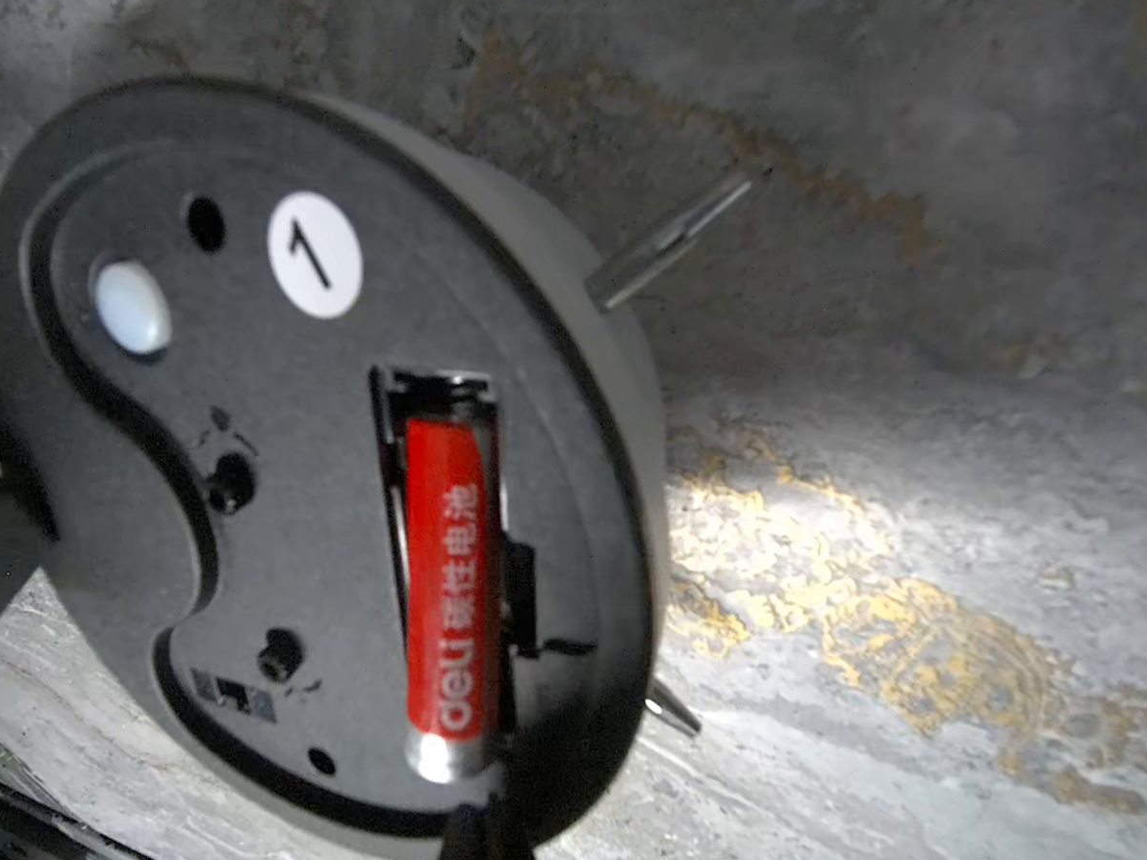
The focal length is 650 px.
Q1. What is the length of the red battery at (x=453, y=593) at its widest or tallest, whichever is longer?
A1. 0.048 m.

Q2. Ignore everything else; how wide is the red battery at (x=453, y=593)?
A2. 0.012 m.

Q3. depth from camera for the red battery at (x=453, y=593)
A3. 0.082 m.

